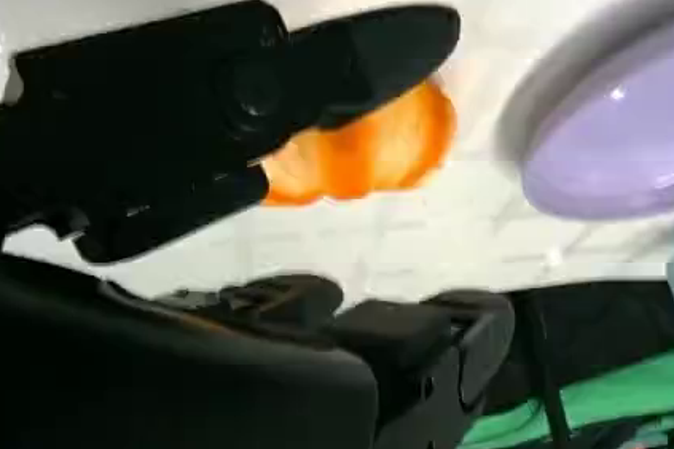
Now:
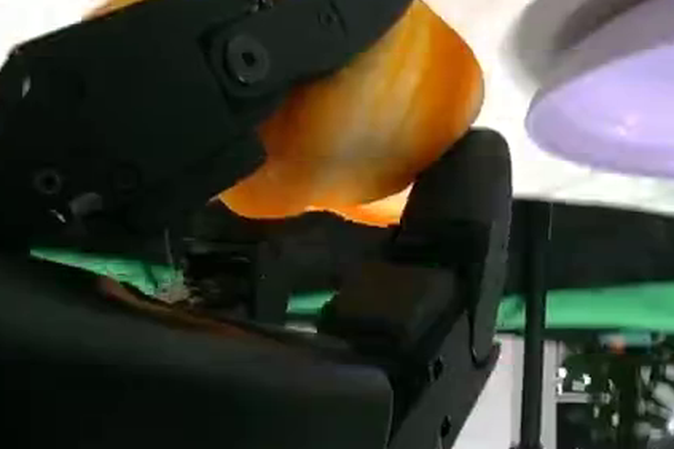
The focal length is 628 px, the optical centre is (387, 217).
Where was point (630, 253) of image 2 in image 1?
[620, 337]
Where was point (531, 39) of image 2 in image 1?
[512, 122]
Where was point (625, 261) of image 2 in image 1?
[619, 345]
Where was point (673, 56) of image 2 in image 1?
[607, 116]
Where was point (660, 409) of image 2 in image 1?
out of view
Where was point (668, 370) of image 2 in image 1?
out of view
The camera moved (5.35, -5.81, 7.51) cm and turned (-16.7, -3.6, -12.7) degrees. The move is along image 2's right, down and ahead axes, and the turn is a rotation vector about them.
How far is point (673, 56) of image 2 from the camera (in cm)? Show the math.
Match in image 1: (607, 116)
Lens distortion: small
Without the rotation = (607, 116) rotated by (16.7, 3.6, 12.7) degrees = (714, -27)
Shift in y = -27 - 56 = -83 px
Pixels from centre = -27 - 217 = -244 px
Depth = (focal length × move down - pixels from centre × move ahead) / shift = (628 × (-5.81) - (-244) × 7.51) / (-83) = (-3648.68 - (-1832.44)) / (-83) = -1816.24 / (-83) = 21.9 cm
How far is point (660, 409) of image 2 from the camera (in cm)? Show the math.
Match in image 1: out of view, so can't triangulate
Depth ≈ 370.0 cm
